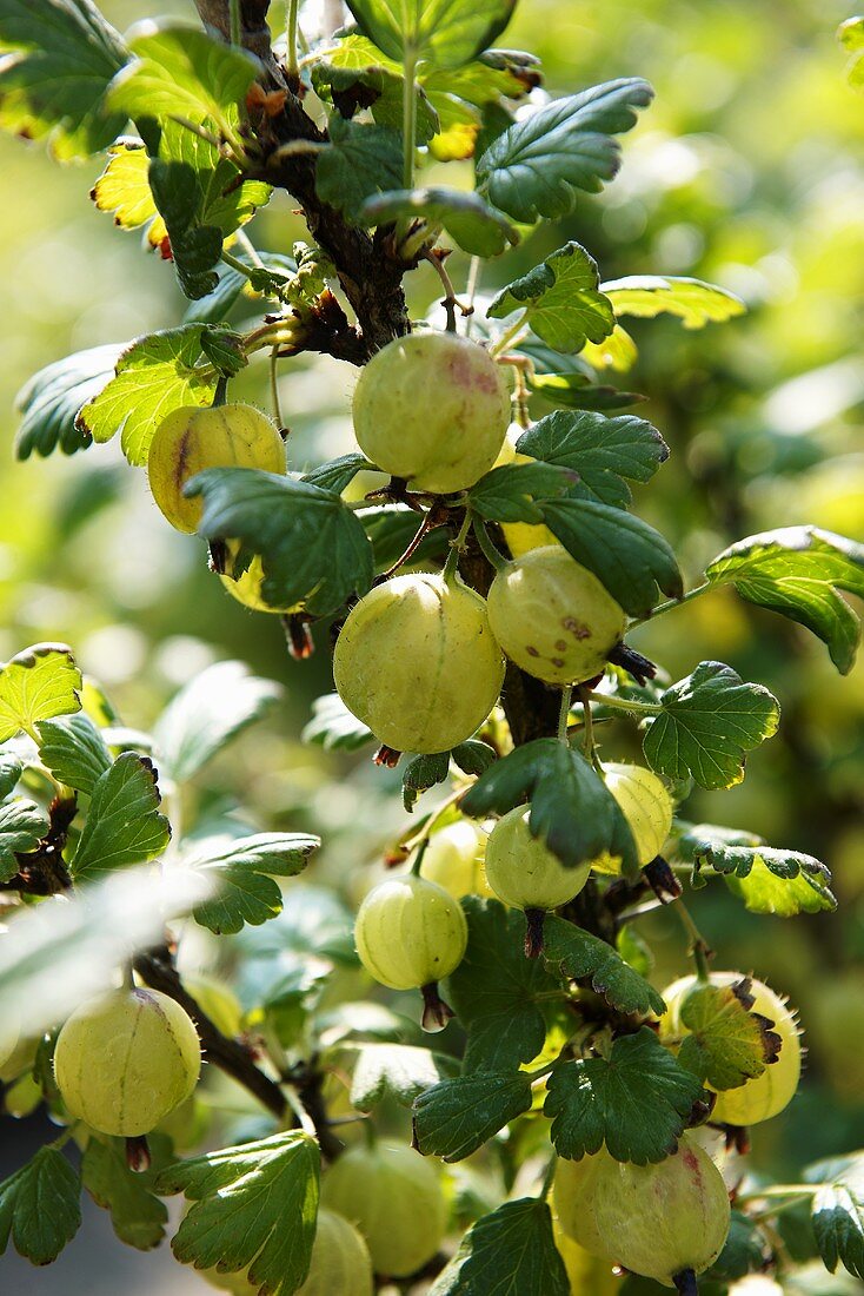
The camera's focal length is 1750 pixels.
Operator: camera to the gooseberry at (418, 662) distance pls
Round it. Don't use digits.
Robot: eight inches
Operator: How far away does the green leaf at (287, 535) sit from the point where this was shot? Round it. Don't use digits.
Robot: seven inches
